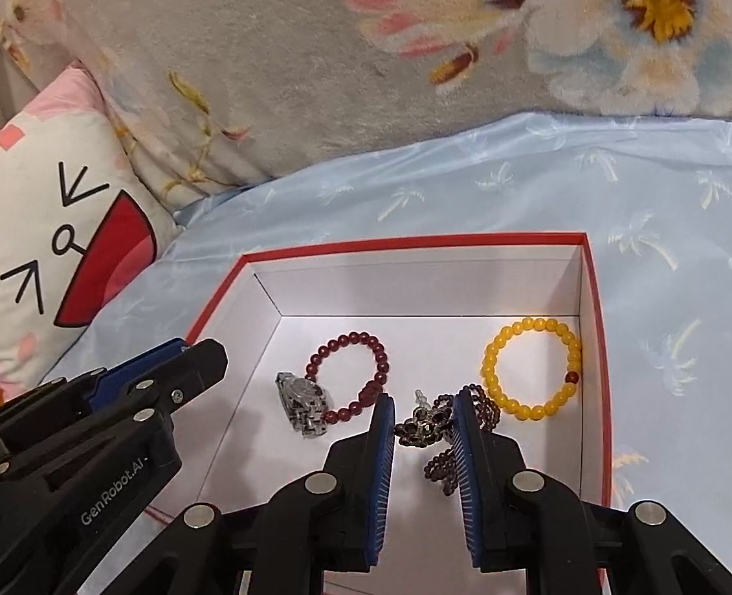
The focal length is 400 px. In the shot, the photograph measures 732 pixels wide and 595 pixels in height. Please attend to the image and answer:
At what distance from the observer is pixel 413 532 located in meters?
0.170

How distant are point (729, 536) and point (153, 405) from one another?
0.797ft

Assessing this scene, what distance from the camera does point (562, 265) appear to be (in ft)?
0.656

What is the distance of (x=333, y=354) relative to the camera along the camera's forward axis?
0.888ft

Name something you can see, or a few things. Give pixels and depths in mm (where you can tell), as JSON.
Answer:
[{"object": "dark ornate earring", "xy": [423, 423], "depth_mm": 121}, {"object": "red-rimmed white box", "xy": [595, 326], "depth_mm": 150}, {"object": "cartoon-face pillow", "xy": [54, 242]}, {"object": "yellow bead bracelet", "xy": [530, 368]}, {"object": "silver watch", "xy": [303, 401], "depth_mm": 230}, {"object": "dark red bead bracelet", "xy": [352, 346]}]

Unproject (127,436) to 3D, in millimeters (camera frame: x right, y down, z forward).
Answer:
(-60, 33, 83)

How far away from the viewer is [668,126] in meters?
0.273

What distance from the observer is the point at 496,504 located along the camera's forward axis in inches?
2.66

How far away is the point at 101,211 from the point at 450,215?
0.433m

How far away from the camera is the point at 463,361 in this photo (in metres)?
0.231

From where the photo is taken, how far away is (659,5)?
0.625ft

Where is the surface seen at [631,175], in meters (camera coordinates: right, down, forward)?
(0.204, -0.099, 0.254)

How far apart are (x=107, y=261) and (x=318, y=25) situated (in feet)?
1.235

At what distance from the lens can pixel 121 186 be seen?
45.2cm

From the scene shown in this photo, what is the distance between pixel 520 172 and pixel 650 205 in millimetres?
112

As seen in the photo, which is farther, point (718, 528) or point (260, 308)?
point (260, 308)

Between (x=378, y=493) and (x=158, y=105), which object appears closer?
(x=378, y=493)

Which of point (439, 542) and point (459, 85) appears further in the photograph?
point (459, 85)
